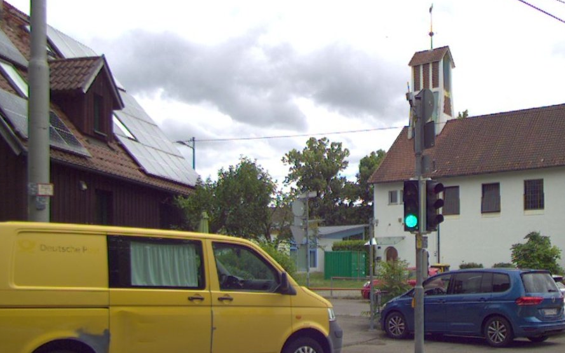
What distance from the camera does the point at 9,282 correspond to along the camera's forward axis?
625 centimetres

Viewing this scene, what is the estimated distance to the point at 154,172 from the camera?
19321mm

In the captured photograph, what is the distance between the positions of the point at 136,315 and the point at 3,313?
1.32 metres

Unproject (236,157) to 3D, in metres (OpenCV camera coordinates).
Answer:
(-1.43, -0.55, 20.35)

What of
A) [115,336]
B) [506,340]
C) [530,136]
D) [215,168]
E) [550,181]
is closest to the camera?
[115,336]

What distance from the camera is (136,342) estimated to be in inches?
266

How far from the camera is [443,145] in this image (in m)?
52.2

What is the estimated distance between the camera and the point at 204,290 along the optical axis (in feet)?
24.0

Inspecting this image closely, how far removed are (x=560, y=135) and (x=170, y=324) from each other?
148ft

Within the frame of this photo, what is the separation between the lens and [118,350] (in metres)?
6.65

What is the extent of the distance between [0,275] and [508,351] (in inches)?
340

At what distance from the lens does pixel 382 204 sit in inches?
2084

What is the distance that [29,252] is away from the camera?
6.47m

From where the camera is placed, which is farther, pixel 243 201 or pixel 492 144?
pixel 492 144

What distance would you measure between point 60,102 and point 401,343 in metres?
10.8

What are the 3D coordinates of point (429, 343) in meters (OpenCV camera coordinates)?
(3.00, 3.25, 12.31)

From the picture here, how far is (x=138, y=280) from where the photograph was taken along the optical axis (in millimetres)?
7068

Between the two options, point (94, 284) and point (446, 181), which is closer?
point (94, 284)

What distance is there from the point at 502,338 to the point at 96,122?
12.0 meters

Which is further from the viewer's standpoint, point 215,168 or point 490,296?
point 215,168

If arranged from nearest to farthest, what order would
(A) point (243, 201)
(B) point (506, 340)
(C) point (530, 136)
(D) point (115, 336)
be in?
(D) point (115, 336)
(B) point (506, 340)
(A) point (243, 201)
(C) point (530, 136)

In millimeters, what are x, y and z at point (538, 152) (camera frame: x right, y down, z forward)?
(18738, -1706, 45158)

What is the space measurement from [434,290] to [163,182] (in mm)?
9413
